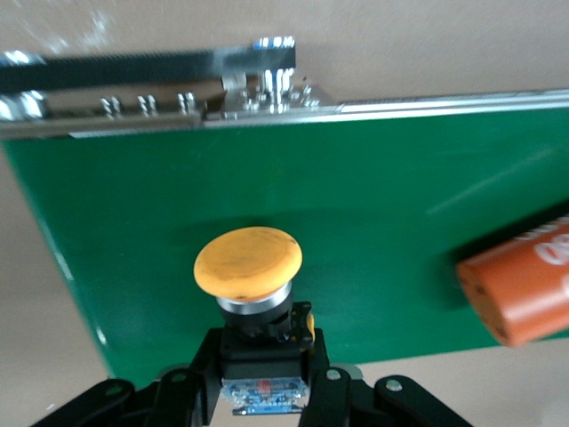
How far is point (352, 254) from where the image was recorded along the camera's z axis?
0.549 ft

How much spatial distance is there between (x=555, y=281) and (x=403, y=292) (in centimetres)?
6.7

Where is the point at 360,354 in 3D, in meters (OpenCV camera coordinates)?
(0.043, 0.080, 0.201)

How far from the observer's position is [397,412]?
9.8 cm

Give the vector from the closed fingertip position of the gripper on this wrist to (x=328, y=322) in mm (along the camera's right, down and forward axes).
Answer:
(33, -5, 23)

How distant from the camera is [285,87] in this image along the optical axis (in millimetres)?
160

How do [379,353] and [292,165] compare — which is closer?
[292,165]

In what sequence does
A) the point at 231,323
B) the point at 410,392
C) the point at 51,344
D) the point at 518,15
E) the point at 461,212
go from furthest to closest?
the point at 51,344 > the point at 518,15 > the point at 461,212 > the point at 231,323 > the point at 410,392

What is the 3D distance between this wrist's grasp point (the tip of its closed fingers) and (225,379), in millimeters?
28

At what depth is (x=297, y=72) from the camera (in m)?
0.19

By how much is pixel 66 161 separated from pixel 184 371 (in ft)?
0.30

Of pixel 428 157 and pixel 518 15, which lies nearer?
pixel 428 157

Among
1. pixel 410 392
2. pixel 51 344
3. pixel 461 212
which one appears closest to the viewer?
pixel 410 392

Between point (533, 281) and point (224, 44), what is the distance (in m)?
0.19

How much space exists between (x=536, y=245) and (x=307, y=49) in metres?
0.15

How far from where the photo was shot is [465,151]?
14.7 centimetres

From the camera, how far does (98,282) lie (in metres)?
0.16

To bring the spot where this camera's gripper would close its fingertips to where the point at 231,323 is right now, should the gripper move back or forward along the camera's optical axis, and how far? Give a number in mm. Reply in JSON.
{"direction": "back", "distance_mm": 31}

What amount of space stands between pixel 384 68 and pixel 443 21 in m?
0.04

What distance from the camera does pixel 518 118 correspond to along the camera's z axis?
143 mm

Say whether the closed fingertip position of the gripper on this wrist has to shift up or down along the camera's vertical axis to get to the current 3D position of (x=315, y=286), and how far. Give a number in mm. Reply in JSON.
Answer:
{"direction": "up", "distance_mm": 27}

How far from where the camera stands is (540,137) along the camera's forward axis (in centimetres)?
14.8

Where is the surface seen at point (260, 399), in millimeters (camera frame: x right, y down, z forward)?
(-12, 79, 148)

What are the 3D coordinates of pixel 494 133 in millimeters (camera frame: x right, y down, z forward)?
(88, -35, 145)

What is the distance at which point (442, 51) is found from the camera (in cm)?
19.5

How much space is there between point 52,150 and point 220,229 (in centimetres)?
7.1

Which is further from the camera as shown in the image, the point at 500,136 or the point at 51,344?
the point at 51,344
